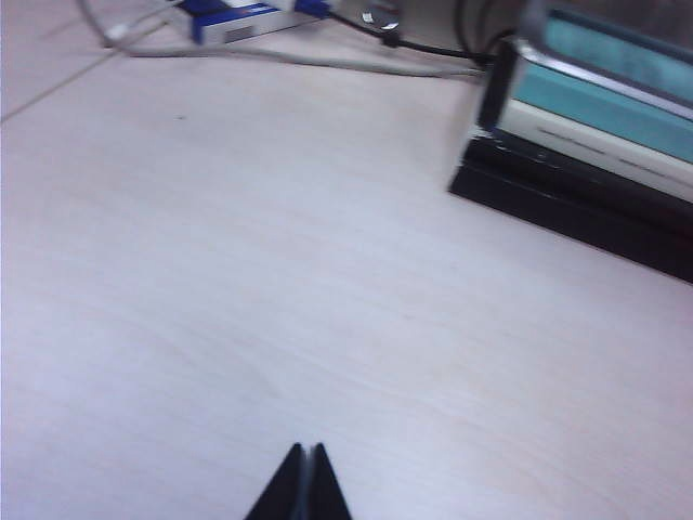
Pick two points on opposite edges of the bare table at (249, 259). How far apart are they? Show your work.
Physical size ≈ 42.8 cm
Endpoints: (7, 259), (619, 259)
Apparent size = 619 - 7 = 612 px
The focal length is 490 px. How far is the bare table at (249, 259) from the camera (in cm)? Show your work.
Distance from the camera = focal length · physical size / apparent size = 490 · 42.8 / 612 = 34.3 cm
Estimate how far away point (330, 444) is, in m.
0.249
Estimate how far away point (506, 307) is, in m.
0.339
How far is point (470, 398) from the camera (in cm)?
28.4
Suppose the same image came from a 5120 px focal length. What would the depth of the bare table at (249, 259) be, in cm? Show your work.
Distance from the camera = focal length · physical size / apparent size = 5120 · 42.8 / 612 = 358.1 cm
